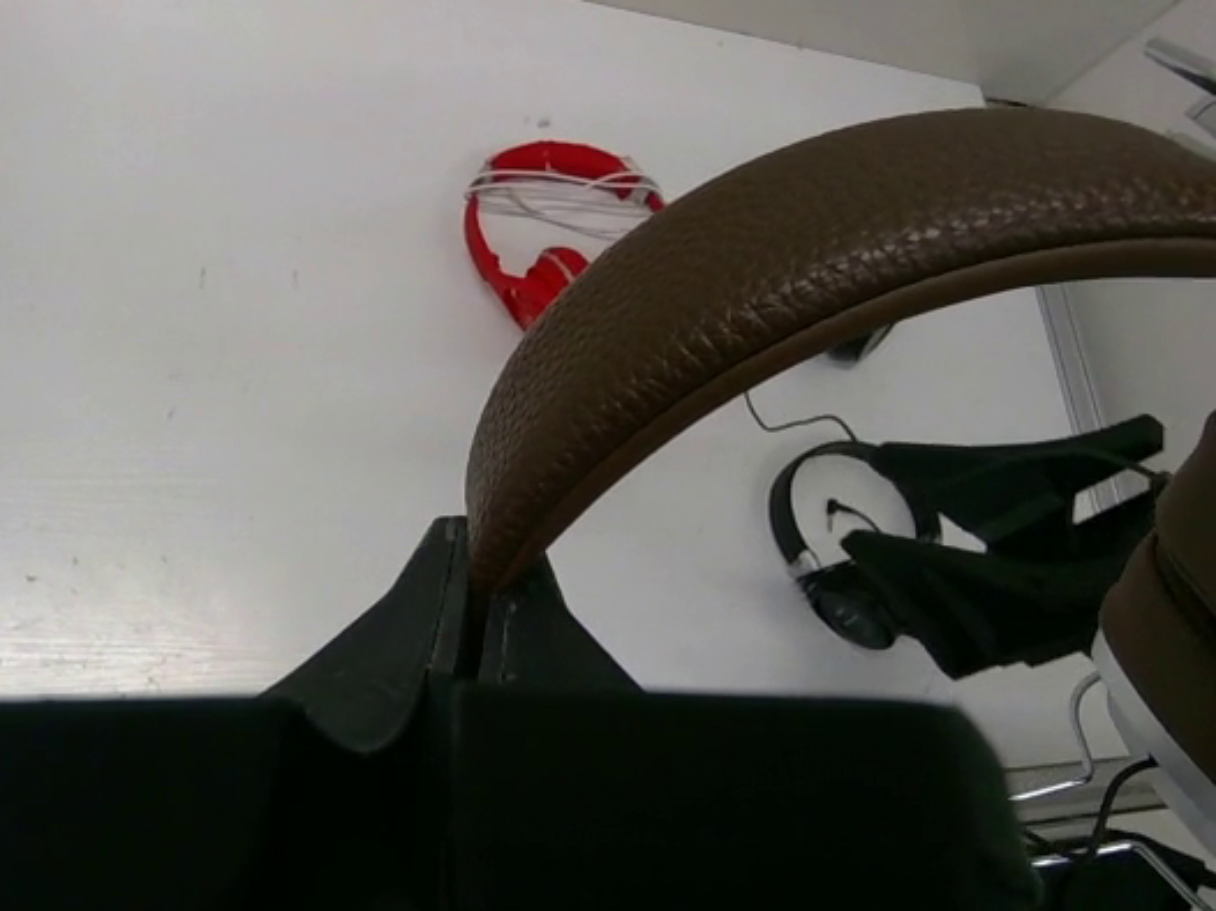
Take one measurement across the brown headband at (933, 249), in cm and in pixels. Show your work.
Real size ≈ 8.5 cm
Opposite edges: (475, 437), (1181, 148)
Size in the image = √((1181 - 475)² + (437 - 148)²) = 763 px
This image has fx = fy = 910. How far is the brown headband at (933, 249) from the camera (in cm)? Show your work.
Depth = focal length · real size / size in the image = 910 · 8.5 / 763 = 10.1 cm
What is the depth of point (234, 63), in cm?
69.8
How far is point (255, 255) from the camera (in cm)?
65.5
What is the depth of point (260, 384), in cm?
62.6
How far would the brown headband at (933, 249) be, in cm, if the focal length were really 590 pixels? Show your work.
Depth = focal length · real size / size in the image = 590 · 8.5 / 763 = 6.6 cm
